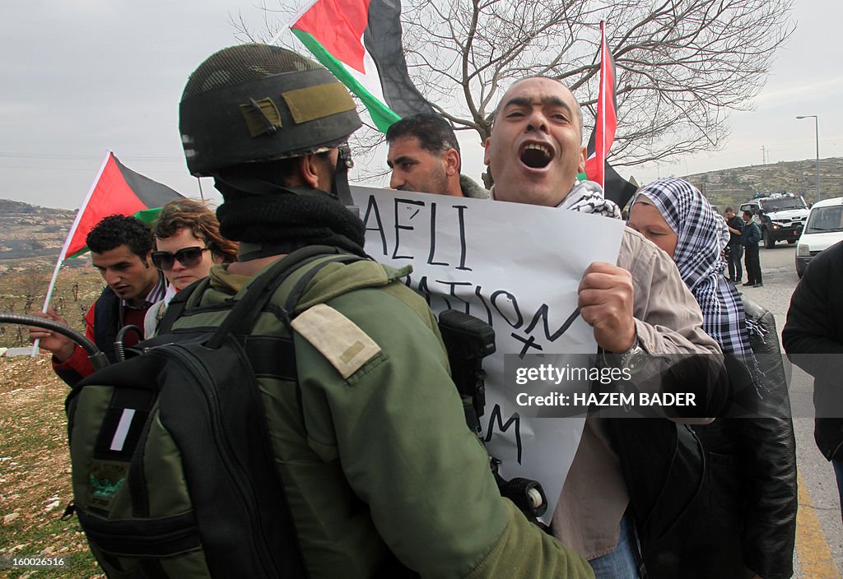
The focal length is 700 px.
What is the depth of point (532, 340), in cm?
113.2
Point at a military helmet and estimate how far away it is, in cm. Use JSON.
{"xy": [261, 109], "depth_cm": 93.0}
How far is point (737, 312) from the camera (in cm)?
159.4
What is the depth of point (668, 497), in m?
1.157
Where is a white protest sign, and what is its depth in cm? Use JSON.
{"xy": [503, 295], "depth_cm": 114.1}
